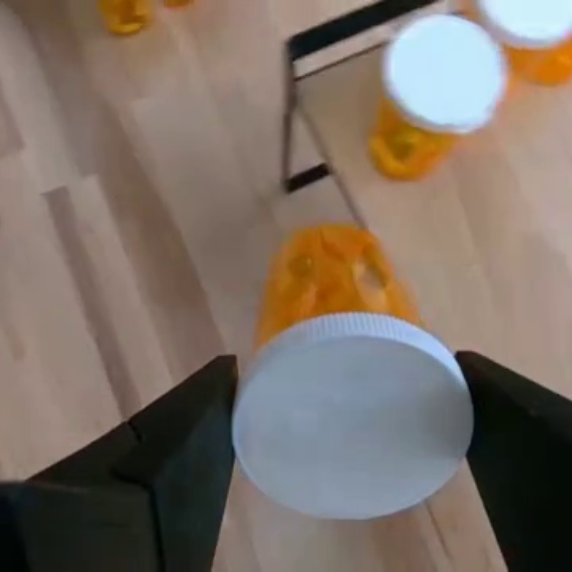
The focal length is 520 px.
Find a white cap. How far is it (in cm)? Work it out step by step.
Position in the image: (353, 405)
Edge pixels: (234, 416), (472, 416)
Span in the image = 472 - 234 = 238 px
Real span ≈ 4.4 cm
Distance = focal length × real span / span in the image = 520 × 4.4 / 238 = 9.6 cm
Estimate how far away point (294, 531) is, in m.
0.357
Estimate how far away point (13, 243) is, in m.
0.384
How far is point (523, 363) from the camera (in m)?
0.234
